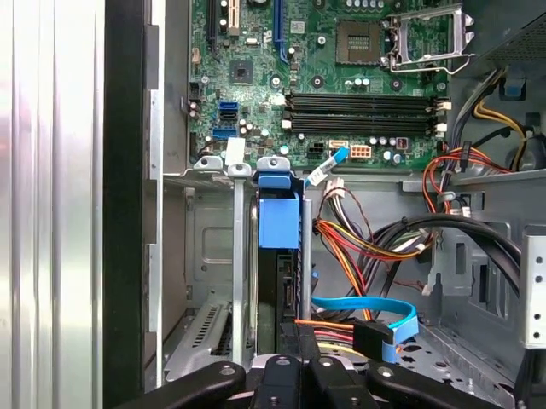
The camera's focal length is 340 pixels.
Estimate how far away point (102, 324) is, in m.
0.161
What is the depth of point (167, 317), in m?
0.248
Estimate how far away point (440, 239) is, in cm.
28.0
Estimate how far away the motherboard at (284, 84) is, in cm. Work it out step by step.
Physical size: about 24.2 cm
Endpoints: (189, 84), (447, 84)
Size in pixels = 447 - 189 = 258 px
Depth = focal length * physical size / size in pixels = 340 * 24.2 / 258 = 31.9 cm
